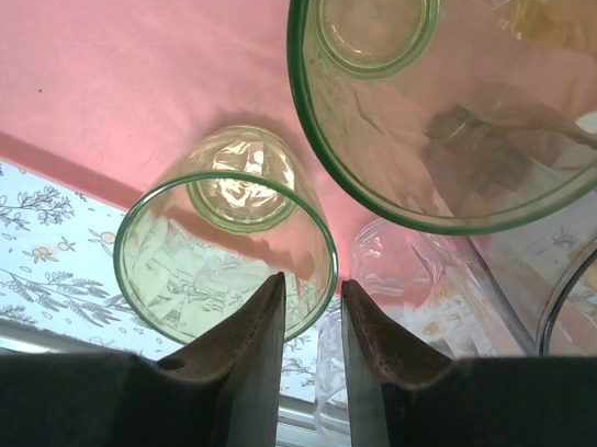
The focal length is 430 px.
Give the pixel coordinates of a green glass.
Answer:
(223, 260)

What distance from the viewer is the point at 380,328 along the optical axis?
0.096 metres

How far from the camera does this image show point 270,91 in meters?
0.220

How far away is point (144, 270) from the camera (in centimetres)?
17.9

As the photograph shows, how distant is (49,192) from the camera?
0.246 m

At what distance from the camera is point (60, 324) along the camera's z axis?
0.292 metres

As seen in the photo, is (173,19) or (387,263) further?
(387,263)

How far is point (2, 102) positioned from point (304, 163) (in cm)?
15.3

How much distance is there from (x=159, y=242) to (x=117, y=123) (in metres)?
0.077

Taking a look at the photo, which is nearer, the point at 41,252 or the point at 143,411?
the point at 143,411

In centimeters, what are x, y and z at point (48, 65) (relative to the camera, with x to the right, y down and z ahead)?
(-11.9, -7.6, 21.1)

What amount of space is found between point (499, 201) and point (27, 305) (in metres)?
0.293

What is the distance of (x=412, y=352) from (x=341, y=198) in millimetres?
174

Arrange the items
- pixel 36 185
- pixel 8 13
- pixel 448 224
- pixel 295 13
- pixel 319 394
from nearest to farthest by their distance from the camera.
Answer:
pixel 295 13
pixel 448 224
pixel 8 13
pixel 36 185
pixel 319 394

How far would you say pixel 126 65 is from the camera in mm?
212

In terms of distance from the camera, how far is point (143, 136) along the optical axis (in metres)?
0.229

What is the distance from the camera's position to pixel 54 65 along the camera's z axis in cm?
21.1

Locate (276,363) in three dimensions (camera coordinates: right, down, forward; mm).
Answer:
(-6, 37, 115)
